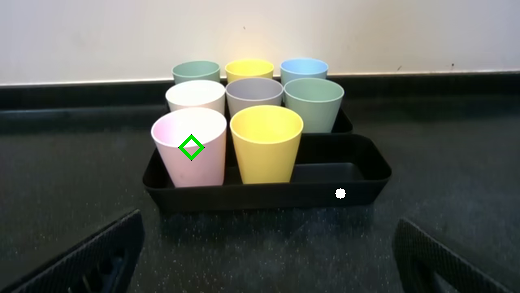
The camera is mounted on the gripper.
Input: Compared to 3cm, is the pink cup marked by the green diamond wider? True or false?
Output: True
